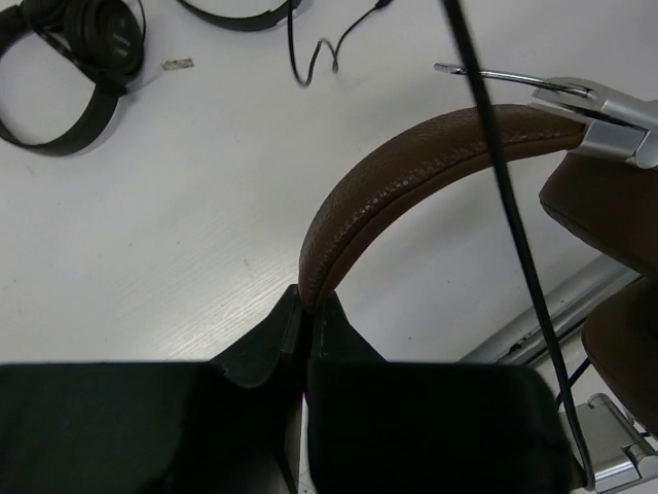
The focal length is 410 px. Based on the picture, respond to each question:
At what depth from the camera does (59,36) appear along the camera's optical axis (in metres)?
0.361

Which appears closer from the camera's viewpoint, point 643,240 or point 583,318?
point 643,240

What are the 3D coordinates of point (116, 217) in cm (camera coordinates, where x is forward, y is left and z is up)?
(37.8, 20.0, 3.1)

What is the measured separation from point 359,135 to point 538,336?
0.248 meters

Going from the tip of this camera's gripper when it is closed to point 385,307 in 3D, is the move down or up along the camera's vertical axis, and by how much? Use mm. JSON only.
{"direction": "down", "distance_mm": 35}

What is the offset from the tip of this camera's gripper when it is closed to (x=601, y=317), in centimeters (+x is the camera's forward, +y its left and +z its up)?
(1.4, -11.8, -1.1)

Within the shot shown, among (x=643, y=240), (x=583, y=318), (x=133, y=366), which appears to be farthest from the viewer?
(x=583, y=318)

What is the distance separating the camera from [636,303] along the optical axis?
0.159m

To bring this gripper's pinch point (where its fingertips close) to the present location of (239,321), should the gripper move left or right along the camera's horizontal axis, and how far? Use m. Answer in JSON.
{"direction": "left", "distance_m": 0.076}

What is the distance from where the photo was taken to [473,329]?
0.366 metres

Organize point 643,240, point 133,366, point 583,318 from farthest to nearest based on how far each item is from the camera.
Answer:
point 583,318
point 643,240
point 133,366

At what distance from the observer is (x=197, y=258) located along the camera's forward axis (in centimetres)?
37.4

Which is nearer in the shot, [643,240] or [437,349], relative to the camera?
[643,240]

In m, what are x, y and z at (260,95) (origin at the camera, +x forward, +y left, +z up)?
(0.387, 0.066, 0.150)

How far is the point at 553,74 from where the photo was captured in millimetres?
386

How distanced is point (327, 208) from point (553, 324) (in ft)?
1.094

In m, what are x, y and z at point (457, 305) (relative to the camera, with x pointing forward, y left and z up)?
(0.368, -0.117, -0.050)

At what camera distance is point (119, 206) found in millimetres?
379

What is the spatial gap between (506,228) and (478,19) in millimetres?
208

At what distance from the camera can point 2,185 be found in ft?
1.252

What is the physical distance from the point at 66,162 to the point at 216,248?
0.169 m

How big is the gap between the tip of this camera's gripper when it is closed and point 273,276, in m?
0.227

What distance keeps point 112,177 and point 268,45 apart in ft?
0.646

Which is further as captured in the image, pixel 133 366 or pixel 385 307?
pixel 385 307

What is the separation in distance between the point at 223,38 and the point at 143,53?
0.078m

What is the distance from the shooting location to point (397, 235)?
374 mm

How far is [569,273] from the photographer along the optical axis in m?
0.369
